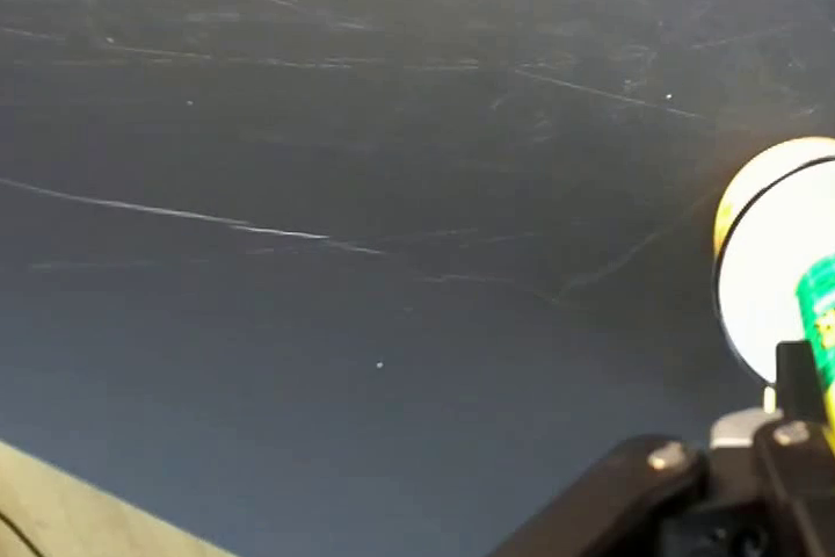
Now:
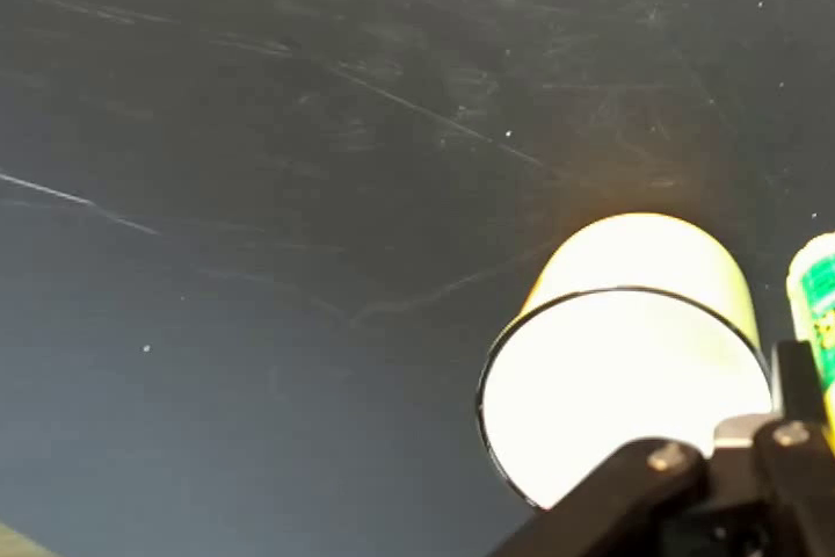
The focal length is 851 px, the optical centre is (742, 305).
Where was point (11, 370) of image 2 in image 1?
[265, 411]
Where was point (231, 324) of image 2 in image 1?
[451, 325]
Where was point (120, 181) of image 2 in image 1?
[348, 211]
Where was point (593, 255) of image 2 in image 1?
[775, 165]
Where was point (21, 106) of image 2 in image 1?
[263, 160]
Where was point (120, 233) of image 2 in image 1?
[350, 259]
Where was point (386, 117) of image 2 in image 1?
[565, 104]
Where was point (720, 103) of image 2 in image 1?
out of view
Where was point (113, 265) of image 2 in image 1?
[346, 290]
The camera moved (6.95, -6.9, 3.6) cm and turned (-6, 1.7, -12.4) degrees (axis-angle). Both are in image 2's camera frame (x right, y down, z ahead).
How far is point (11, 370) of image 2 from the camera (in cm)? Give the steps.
Same point in image 1: (265, 411)
Lens distortion: small
Corrected for the turn = (265, 411) rotated by (6, -1.7, 12.4) degrees = (230, 214)
Shift in x = 230 - 11 = 219 px
Pixels from centre = 230 - 742 = -512 px
Depth = (focal length · move right - pixels from centre · move ahead) / shift = (851 · 6.95 - (-512) · 3.6) / 219 = (5914.45 - (-1843.2)) / 219 = 7757.65 / 219 = 35.4 cm
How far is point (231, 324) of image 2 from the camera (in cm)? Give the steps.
Same point in image 1: (451, 325)
Lens distortion: small
Corrected for the turn = (451, 325) rotated by (6, -1.7, 12.4) degrees = (433, 169)
Shift in x = 433 - 231 = 202 px
Pixels from centre = 433 - 742 = -309 px
Depth = (focal length · move right - pixels from centre · move ahead) / shift = (851 · 6.95 - (-309) · 3.6) / 202 = (5914.45 - (-1112.4)) / 202 = 7026.85 / 202 = 34.8 cm
